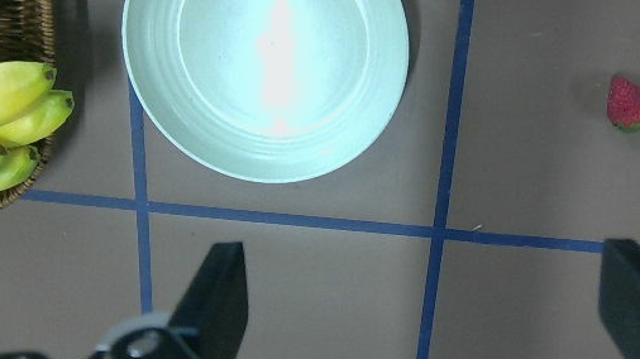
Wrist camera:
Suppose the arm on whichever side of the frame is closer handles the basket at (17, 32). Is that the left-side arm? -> Yes.
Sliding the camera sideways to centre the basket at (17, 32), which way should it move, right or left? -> Left.
